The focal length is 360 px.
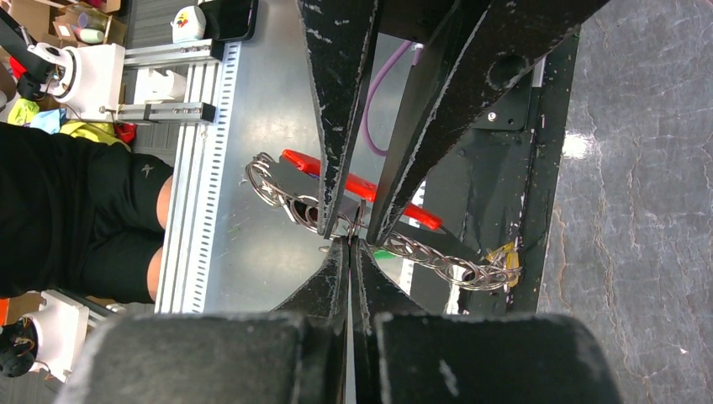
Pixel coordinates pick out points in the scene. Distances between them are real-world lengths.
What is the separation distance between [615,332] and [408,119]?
0.378m

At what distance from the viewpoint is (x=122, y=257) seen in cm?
77.8

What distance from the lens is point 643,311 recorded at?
0.349 m

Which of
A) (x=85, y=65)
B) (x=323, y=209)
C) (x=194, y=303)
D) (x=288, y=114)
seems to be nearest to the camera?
(x=323, y=209)

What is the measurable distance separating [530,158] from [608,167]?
74 mm

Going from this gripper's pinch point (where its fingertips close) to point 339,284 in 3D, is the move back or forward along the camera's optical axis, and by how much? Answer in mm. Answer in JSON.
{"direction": "back", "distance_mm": 55}

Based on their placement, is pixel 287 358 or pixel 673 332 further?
pixel 673 332

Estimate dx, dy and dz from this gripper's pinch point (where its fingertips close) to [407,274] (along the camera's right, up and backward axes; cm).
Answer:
(6.8, -7.3, -30.7)

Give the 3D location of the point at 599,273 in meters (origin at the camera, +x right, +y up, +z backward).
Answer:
(0.249, -0.073, -0.367)

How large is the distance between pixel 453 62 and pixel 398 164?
3.7 centimetres

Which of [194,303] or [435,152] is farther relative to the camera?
[194,303]

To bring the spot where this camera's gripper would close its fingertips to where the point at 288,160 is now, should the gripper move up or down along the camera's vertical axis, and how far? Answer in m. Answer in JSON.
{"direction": "up", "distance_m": 0.039}

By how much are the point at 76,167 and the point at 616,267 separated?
98.9 centimetres

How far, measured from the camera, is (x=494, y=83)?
0.084 metres

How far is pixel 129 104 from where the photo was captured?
70.5cm

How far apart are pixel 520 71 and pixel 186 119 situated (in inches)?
25.78

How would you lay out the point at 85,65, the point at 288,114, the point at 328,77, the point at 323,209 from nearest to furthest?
the point at 328,77, the point at 323,209, the point at 288,114, the point at 85,65

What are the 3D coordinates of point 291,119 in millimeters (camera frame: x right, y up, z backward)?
(-97, 126, -553)

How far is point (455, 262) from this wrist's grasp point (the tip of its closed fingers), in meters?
0.058

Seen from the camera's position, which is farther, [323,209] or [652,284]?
[652,284]

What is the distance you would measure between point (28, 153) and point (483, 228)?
0.899m

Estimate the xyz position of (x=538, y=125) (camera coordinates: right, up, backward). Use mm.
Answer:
(208, 87, -408)

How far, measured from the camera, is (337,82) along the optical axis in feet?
0.290

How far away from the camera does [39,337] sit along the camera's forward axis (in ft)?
2.226

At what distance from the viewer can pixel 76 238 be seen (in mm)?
783

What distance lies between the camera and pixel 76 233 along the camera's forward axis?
0.782 m

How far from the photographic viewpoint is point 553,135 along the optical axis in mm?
400
